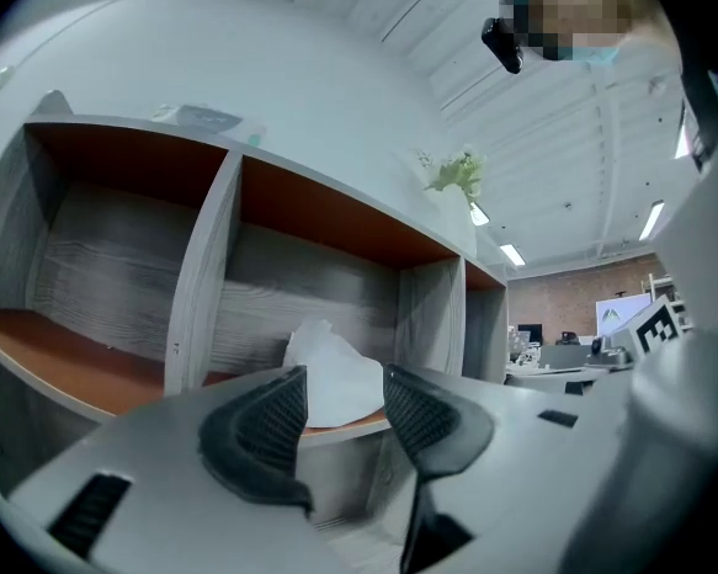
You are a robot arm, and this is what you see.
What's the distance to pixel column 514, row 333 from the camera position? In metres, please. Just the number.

2.001

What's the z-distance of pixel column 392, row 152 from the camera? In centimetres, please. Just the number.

40.7

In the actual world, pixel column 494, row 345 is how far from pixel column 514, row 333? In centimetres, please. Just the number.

234.9

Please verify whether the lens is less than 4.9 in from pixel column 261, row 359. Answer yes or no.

no

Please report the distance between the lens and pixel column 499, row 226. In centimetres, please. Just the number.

273.5

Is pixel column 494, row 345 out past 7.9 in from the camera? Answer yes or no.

yes

